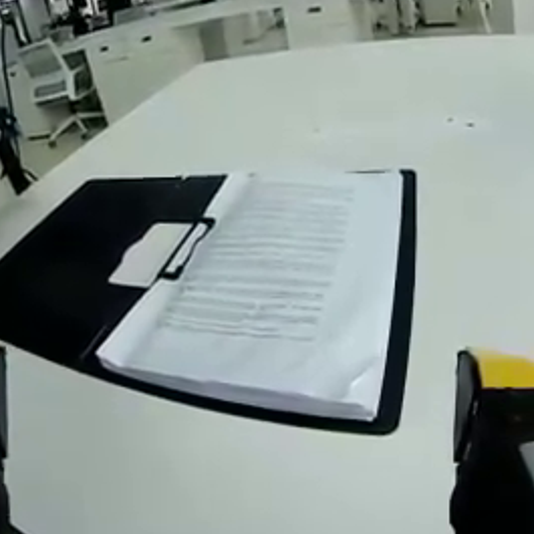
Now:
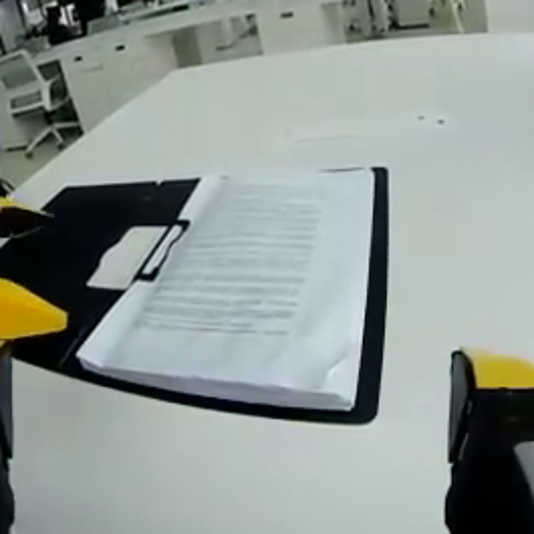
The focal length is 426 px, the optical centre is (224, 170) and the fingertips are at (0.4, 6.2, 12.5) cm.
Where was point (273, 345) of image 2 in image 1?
[297, 351]
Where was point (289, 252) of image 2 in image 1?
[315, 255]
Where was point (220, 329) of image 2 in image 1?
[244, 333]
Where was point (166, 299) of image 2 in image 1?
[189, 299]
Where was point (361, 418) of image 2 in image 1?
[383, 428]
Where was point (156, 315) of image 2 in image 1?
[178, 315]
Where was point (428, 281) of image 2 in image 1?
[454, 288]
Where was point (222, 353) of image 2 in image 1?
[245, 358]
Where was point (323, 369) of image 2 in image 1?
[347, 378]
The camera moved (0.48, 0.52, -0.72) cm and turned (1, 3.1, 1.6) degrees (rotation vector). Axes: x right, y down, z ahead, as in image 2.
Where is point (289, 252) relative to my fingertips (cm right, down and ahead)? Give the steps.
In image 1: (315, 255)
Lens distortion: small
With the camera's turn undone = (315, 255) rotated by (-1, -3.1, -1.6) degrees = (294, 260)
Parallax in y = 260 - 252 = 8 px, too small to triangulate
Estimated depth ≈ 37.4 cm
Right of the camera ≈ 5.8 cm
Down from the camera ≈ 7.4 cm
Offset = (right, down, depth) - fingertips = (5.8, 7.4, 37.4) - (0.4, 6.2, 12.5) = (5.4, 1.2, 24.9) cm
Between the fingers? no
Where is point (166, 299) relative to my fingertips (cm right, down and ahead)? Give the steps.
In image 1: (189, 299)
Lens distortion: too large to triangulate
Estimated depth ≈ 35.7 cm
Right of the camera ≈ -5.1 cm
Down from the camera ≈ 11.2 cm
Offset = (right, down, depth) - fingertips = (-5.1, 11.2, 35.7) - (0.4, 6.2, 12.5) = (-5.5, 5.0, 23.2) cm
Between the fingers? no
